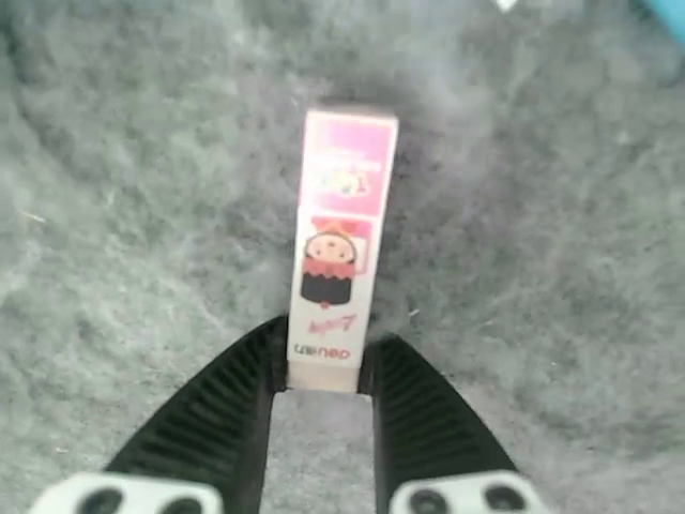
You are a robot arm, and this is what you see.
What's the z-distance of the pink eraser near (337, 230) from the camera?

Around 10 cm.

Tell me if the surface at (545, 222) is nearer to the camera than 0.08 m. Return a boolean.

false

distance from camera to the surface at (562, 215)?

That's 11 cm.

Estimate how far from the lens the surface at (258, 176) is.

The camera is 11 cm from the surface at (258, 176).

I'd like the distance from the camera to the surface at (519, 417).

14 cm, roughly.

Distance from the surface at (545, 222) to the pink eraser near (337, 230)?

Straight line: 5 cm.

